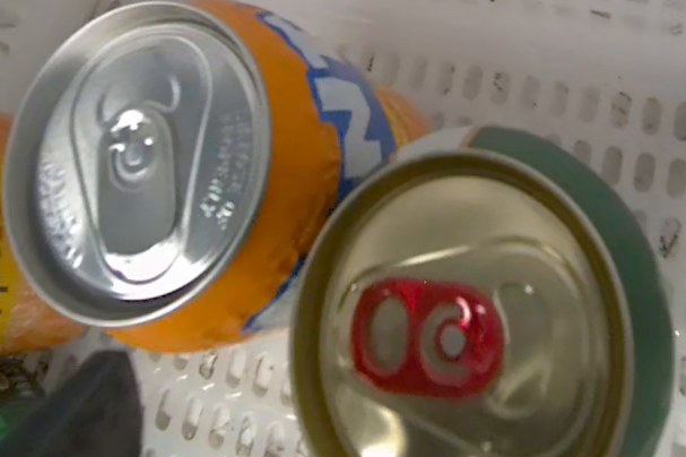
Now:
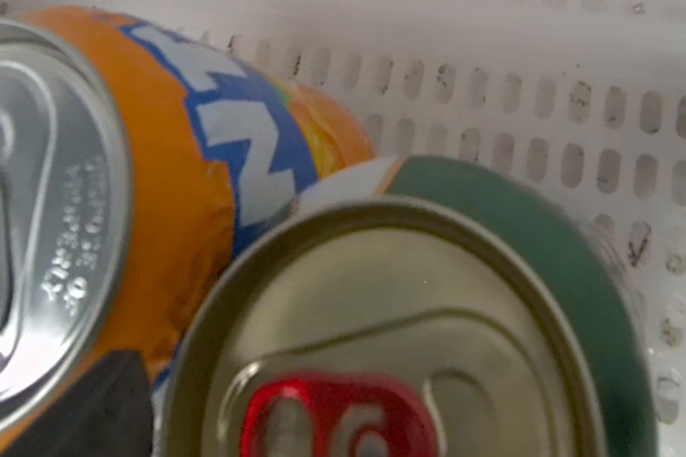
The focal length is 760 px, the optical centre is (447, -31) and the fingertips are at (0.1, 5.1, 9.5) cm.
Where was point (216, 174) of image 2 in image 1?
[328, 134]
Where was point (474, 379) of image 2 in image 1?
[532, 289]
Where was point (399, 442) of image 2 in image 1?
[473, 332]
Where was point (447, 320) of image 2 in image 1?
[512, 246]
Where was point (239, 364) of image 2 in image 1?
[349, 273]
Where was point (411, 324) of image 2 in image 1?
[485, 247]
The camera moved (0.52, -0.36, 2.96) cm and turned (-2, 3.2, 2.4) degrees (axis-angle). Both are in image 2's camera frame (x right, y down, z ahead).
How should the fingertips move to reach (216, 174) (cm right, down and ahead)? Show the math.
Match in image 1: (328, 134)
Lens distortion: small
With the camera's turn undone = (328, 134) rotated by (2, -3.2, -2.4) degrees = (292, 114)
Disparity in x = 292 - 216 = 76 px
Pixels from centre = 292 - 447 = -155 px
Depth = (focal length * move right - pixels from centre * move ahead) / disparity = (760 * 0.52 - (-155) * 2.96) / 76 = (395.2 - (-458.8)) / 76 = 854 / 76 = 11.2 cm
Right of the camera ≈ -3.4 cm
Down from the camera ≈ 2.8 cm
From the fingertips = (right, down, depth) - fingertips = (-3.4, 2.8, 11.2) - (0.1, 5.1, 9.5) = (-3.5, -2.3, 1.7) cm
Between the fingers? no
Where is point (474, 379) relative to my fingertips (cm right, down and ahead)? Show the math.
Match in image 1: (532, 289)
Lens distortion: small
With the camera's turn undone = (532, 289) rotated by (2, -3.2, -2.4) degrees = (501, 254)
Disparity in y = 254 - 379 = -125 px
Pixels from centre = 254 - (-31) = 285 px
Depth = (focal length * move down - pixels from centre * move ahead) / disparity = (760 * (-0.36) - 285 * 2.96) / (-125) = (-273.6 - 843.6) / (-125) = -1117.2 / (-125) = 8.9 cm
Right of the camera ≈ 0.3 cm
Down from the camera ≈ 4.5 cm
From the fingertips = (right, down, depth) - fingertips = (0.3, 4.5, 8.9) - (0.1, 5.1, 9.5) = (0.2, -0.6, -0.6) cm
Between the fingers? yes
